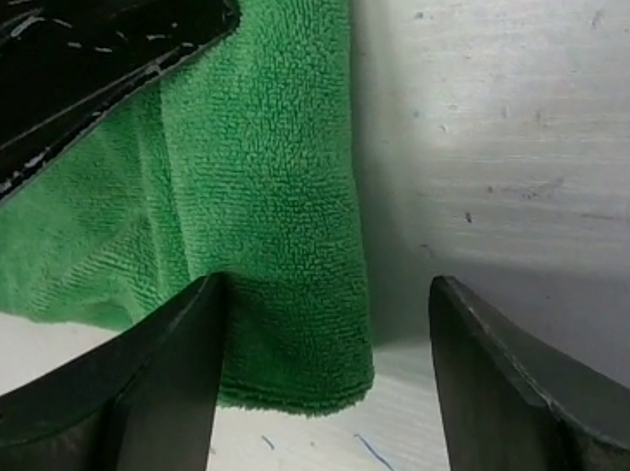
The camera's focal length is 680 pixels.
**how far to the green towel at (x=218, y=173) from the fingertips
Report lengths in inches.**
about 1.4 inches

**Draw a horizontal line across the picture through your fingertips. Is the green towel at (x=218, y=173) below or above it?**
above

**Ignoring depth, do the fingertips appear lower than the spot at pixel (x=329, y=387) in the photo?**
no

